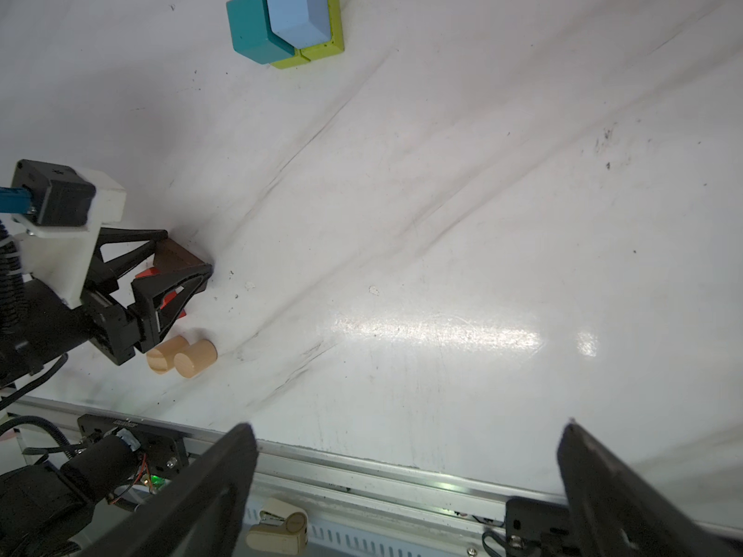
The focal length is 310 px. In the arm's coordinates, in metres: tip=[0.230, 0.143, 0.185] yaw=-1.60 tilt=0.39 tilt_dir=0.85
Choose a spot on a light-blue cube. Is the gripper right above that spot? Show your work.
Light-blue cube: at (300, 18)
Going straight down, the gripper lands at: (465, 282)
Error right in the picture ≈ -0.107 m
Error up in the picture ≈ 0.173 m
Picture right, in the arm's axes = (cos(yaw), sin(yaw)) = (cos(-1.60), sin(-1.60)) = (-0.029, -1.000)
Picture up, in the arm's axes = (-sin(yaw), cos(yaw)) = (1.000, -0.029)
Move = error right * picture right + error up * picture up = -0.107 * (-0.029, -1.000) + 0.173 * (1.000, -0.029) = (0.176, 0.102) m
Target = tip + move = (0.230, 0.143) + (0.176, 0.102) = (0.406, 0.245) m
Distance to move = sqrt(0.176^2 + 0.102^2) = 0.203 m
Lined up (within 0.02 m)? 0.203 >= 0.02, so no
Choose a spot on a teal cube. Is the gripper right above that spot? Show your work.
Teal cube: at (259, 45)
Going straight down, the gripper lands at: (465, 282)
Error right in the picture ≈ -0.142 m
Error up in the picture ≈ 0.163 m
Picture right, in the arm's axes = (cos(yaw), sin(yaw)) = (cos(-1.60), sin(-1.60)) = (-0.029, -1.000)
Picture up, in the arm's axes = (-sin(yaw), cos(yaw)) = (1.000, -0.029)
Move = error right * picture right + error up * picture up = -0.142 * (-0.029, -1.000) + 0.163 * (1.000, -0.029) = (0.167, 0.137) m
Target = tip + move = (0.230, 0.143) + (0.167, 0.137) = (0.397, 0.280) m
Distance to move = sqrt(0.167^2 + 0.137^2) = 0.216 m
Lined up (within 0.02 m)? 0.216 >= 0.02, so no
